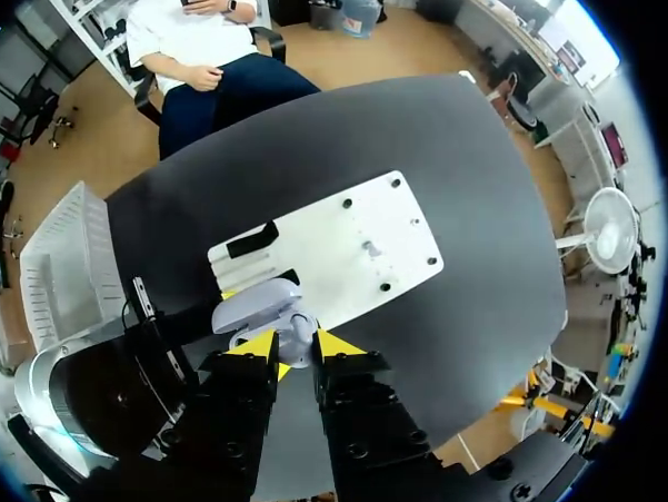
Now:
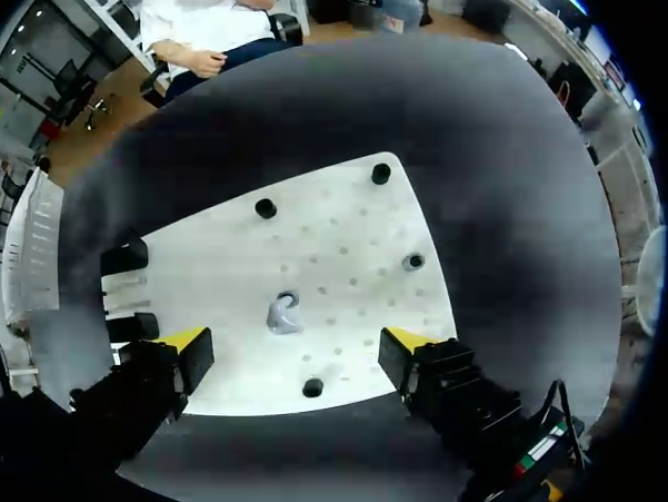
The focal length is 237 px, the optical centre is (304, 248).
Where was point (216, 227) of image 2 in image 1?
[318, 215]
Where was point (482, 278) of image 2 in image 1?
[448, 227]
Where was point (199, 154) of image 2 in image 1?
[286, 170]
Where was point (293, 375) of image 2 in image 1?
[375, 284]
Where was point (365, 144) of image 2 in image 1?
[383, 163]
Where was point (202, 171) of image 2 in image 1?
[293, 182]
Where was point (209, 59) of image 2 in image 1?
[207, 74]
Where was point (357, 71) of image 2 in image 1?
[371, 115]
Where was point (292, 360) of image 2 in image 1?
[373, 276]
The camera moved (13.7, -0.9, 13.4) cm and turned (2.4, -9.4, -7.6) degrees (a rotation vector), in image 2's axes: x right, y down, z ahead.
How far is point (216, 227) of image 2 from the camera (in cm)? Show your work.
Same point in image 1: (318, 215)
Lens distortion: small
Without the rotation = (318, 215) rotated by (-2.4, 9.4, 7.6) degrees = (361, 229)
Shift in x = 361 - 216 = 145 px
Pixels from centre = 361 - 304 = 57 px
Depth = (focal length * move right - pixels from centre * move ahead) / shift = (237 * 13.7 - 57 * 13.4) / 145 = (3246.9 - 763.8) / 145 = 2483.1 / 145 = 17.1 cm
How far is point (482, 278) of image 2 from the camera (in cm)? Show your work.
Same point in image 1: (448, 227)
Lens distortion: too large to triangulate
Depth ~ 13.2 cm
